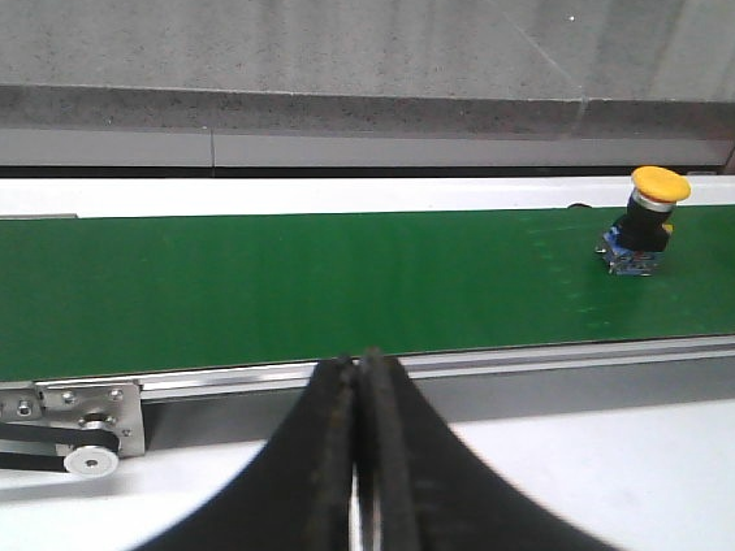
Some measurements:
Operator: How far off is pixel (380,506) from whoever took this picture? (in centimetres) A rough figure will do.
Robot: 8 centimeters.
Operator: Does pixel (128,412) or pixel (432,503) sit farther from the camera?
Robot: Pixel (128,412).
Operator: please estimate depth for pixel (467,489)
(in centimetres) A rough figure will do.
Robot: 7 centimeters.
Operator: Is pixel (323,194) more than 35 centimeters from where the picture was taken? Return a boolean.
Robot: True
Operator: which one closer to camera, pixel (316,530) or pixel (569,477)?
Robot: Pixel (316,530).
